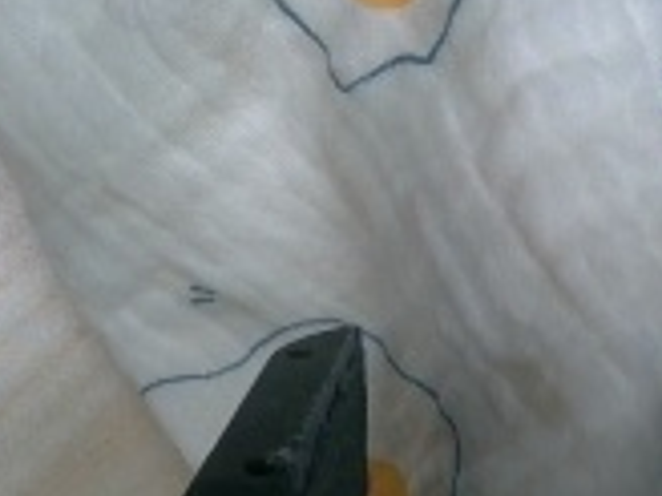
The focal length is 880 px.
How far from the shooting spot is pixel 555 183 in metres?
0.09

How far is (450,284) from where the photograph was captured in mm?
98

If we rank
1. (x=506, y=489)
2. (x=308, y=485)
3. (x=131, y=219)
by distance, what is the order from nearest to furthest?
(x=308, y=485), (x=506, y=489), (x=131, y=219)

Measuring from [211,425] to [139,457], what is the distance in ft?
0.09

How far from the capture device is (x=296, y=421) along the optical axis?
0.251 feet

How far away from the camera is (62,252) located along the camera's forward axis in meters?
0.13

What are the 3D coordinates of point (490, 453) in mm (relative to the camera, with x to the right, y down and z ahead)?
(18, 23, 96)

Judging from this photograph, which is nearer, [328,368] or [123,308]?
[328,368]

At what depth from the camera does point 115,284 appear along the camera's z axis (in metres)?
0.12

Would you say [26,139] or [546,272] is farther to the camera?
[26,139]

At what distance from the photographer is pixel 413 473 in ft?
0.30

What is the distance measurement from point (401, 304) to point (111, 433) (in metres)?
0.06

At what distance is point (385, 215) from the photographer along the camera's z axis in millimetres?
104

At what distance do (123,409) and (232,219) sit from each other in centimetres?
3.7

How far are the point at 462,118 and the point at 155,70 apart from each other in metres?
0.04

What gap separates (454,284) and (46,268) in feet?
0.22

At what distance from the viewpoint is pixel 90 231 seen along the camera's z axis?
0.12 m

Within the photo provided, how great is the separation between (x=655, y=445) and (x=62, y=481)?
3.48 inches

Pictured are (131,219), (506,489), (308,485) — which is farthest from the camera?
(131,219)

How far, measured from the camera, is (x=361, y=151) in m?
0.11

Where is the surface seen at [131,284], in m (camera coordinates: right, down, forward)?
(-0.026, 0.005, 0.125)

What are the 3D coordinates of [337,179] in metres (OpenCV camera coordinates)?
(0.001, -0.008, 0.113)

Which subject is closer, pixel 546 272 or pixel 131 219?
pixel 546 272
